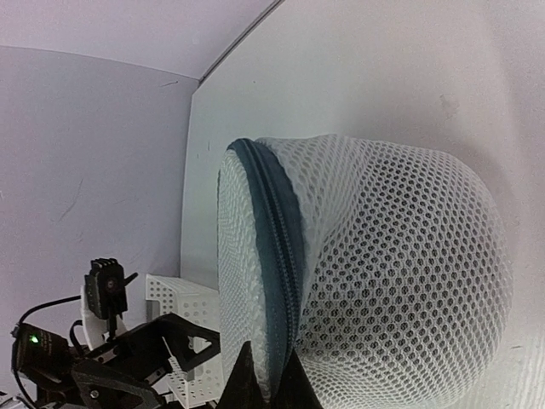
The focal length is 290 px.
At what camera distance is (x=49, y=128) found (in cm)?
54.1

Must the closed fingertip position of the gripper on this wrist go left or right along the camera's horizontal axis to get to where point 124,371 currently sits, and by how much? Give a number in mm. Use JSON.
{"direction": "left", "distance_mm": 136}

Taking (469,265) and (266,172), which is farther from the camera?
(469,265)

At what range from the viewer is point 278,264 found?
7.2cm

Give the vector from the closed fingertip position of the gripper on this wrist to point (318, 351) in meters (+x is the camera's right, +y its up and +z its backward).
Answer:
(0.018, -0.002, -0.003)

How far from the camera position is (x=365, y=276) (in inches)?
4.13

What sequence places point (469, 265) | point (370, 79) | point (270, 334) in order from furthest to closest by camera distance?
point (370, 79)
point (469, 265)
point (270, 334)

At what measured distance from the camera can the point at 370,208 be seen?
4.55 inches

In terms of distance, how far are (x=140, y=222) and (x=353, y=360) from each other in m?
0.653

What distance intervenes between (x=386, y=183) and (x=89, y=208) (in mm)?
656

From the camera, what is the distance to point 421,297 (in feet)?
0.349

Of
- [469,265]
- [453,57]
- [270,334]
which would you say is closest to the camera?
[270,334]

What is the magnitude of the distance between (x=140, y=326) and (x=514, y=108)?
0.374 metres

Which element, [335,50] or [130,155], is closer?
[335,50]

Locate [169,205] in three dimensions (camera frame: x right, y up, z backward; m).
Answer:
(-0.243, -0.002, -0.700)

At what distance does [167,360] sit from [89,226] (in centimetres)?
44.7

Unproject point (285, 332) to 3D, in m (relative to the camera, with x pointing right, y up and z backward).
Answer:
(0.005, -0.032, -0.068)

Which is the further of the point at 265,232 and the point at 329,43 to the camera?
the point at 329,43

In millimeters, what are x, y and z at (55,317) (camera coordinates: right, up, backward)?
(-486, -259, -518)

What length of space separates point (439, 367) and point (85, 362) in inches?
9.53

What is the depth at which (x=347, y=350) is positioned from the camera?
97 mm

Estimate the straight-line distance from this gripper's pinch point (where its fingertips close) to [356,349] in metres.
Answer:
0.033

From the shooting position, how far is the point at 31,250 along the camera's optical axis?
0.504m

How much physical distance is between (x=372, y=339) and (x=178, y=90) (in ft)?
2.568

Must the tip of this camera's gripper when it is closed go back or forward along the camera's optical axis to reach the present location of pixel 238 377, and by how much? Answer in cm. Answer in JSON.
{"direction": "back", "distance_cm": 2.4}

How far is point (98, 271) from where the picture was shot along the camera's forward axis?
226mm

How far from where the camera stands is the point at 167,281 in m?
0.535
